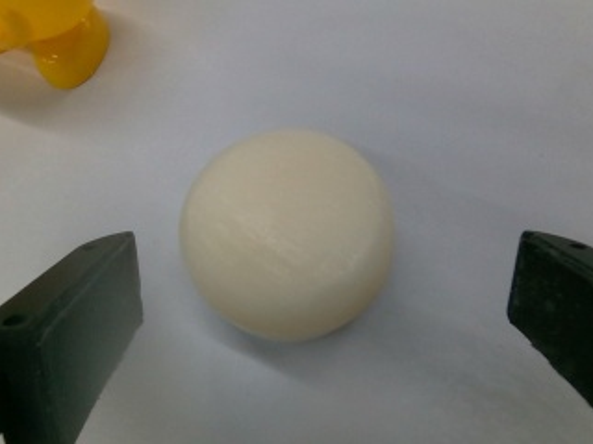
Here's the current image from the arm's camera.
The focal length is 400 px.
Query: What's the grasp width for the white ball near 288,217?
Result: Around 6 centimeters, I'd say.
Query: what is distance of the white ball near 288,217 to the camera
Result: That's 12 centimeters.
